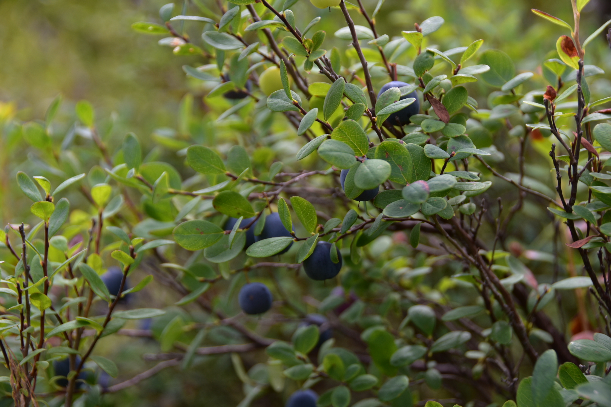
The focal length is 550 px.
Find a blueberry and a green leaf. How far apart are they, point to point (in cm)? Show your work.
Blueberry: pixel (405, 111), depth ~ 12.3 cm
Green leaf: pixel (138, 314), depth ~ 13.0 cm
Difference across the image ~ 7.8 cm
Depth difference = 13.0 - 12.3 = 0.7 cm
Straight-line distance = sqrt(difference across the image**2 + depth difference**2) = sqrt(7.8**2 + 0.7**2) = 7.8 cm
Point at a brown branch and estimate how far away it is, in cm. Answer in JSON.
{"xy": [142, 376], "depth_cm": 18.2}
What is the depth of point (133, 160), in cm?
14.3
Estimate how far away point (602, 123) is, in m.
0.115
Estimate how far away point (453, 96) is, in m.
0.118
